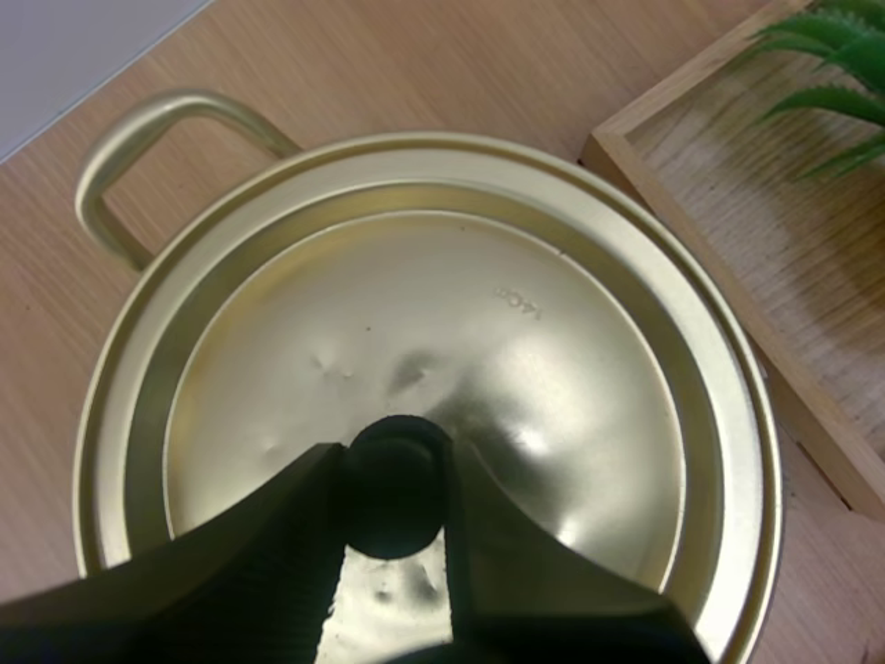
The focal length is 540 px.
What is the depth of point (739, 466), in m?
0.123
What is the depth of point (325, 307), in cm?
13.8
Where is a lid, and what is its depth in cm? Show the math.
Pixel: (462, 282)
Endpoints: (113, 331), (771, 422)
Size in pixels = √((771 - 113)² + (422 - 331)²) = 664 px
Actual size ≈ 16.2 cm
Distance = focal length · actual size / size in pixels = 540 · 16.2 / 664 = 13.2 cm
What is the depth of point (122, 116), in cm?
12.4
